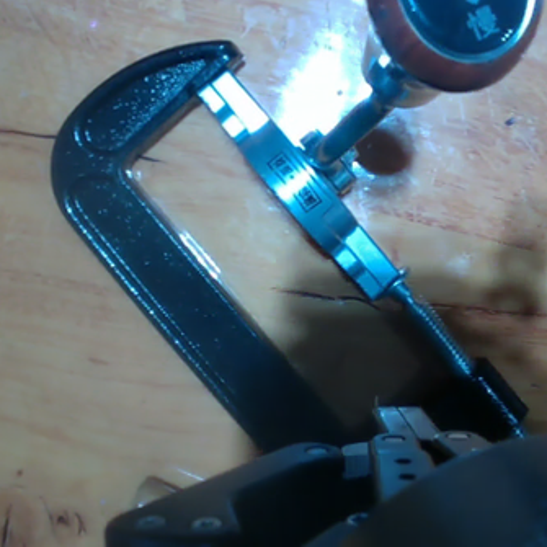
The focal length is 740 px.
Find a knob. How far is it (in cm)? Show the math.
Position in the image: (453, 7)
Edge pixels: (373, 25), (536, 25)
Apparent size = 536 − 373 = 163 px
Real size ≈ 3.7 cm
Depth = focal length × real size ÷ apparent size = 740 × 3.7 ÷ 163 = 16.8 cm
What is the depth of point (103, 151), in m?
0.42
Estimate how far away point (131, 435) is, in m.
0.45
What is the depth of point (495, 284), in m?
0.43
